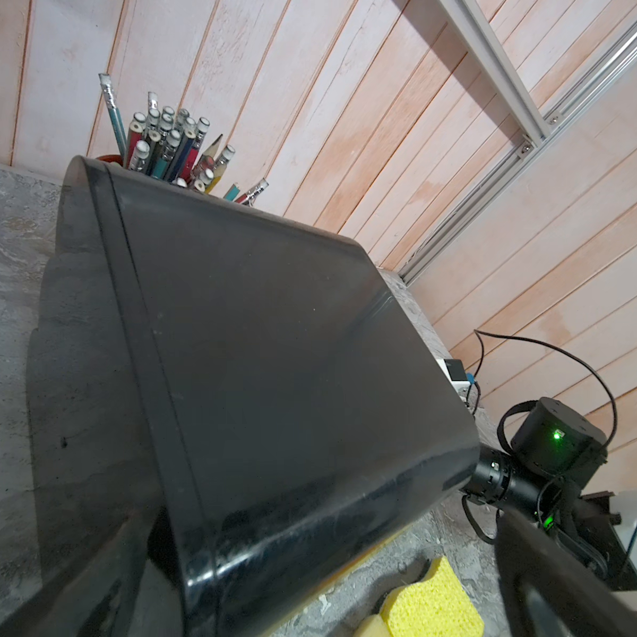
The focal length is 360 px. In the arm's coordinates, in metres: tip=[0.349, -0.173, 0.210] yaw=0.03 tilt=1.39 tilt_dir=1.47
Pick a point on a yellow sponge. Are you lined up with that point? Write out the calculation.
Yellow sponge: pixel (429, 609)
Where the gripper would land if lowered vertically: (306, 536)
Offset right in the picture ≈ 0.238 m
Offset up in the picture ≈ 0.052 m (as if seen from straight overhead; perspective puts the point's pixel below the landing spot)
Picture right, in the arm's axes = (cos(yaw), sin(yaw)) = (cos(0.03), sin(0.03)) = (1.000, 0.030)
Picture up, in the arm's axes = (-sin(yaw), cos(yaw)) = (-0.030, 1.000)
Move = offset right * picture right + offset up * picture up = 0.238 * (1.000, 0.030) + 0.052 * (-0.030, 1.000) = (0.236, 0.059) m
Target = tip + move = (0.349, -0.173) + (0.236, 0.059) = (0.585, -0.114) m
Distance to move = sqrt(0.236^2 + 0.059^2) = 0.243 m
Lined up (within 0.02 m)? 0.243 >= 0.02, so no
